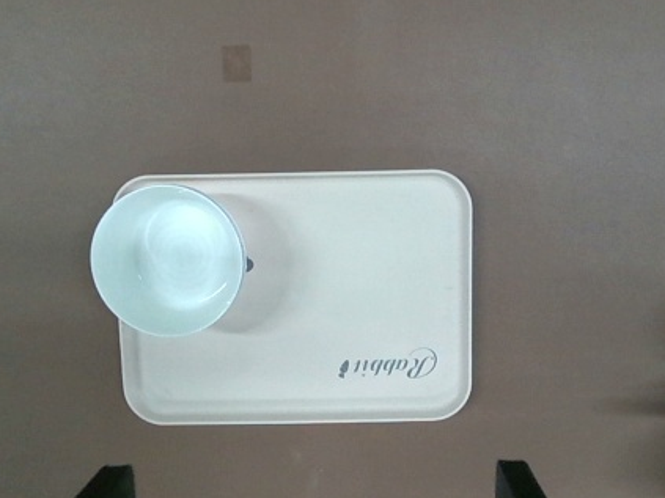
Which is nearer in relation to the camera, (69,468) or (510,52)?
(510,52)

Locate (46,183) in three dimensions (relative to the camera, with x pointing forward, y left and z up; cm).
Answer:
(53.5, 24.7, 5.7)

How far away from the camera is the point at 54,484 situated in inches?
22.50

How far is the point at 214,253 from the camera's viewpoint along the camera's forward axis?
1.704ft

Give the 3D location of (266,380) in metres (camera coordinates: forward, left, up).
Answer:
(0.548, 0.059, -0.118)

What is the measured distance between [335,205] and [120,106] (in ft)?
0.66

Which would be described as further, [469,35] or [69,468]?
[69,468]

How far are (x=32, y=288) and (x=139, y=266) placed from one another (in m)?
0.11

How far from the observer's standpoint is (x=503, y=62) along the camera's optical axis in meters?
0.50

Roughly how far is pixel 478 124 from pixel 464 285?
5.45 inches

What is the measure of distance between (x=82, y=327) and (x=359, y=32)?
35.3cm

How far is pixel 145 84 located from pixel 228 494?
1.227ft

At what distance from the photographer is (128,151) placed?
528 mm

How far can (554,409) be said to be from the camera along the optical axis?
1.778 feet

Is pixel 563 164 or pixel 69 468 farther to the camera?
pixel 69 468

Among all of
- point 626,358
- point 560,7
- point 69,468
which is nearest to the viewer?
point 560,7

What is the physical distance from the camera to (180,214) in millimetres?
512

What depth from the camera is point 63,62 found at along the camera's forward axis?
52.0cm

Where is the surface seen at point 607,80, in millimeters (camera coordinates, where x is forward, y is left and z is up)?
(502, -232, 142)

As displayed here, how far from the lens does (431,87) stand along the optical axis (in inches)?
20.05

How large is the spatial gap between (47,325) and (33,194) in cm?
11.8

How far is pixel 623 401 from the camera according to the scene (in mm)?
538

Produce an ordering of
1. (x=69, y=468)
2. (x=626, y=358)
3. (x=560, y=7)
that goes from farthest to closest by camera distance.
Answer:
(x=69, y=468) → (x=626, y=358) → (x=560, y=7)
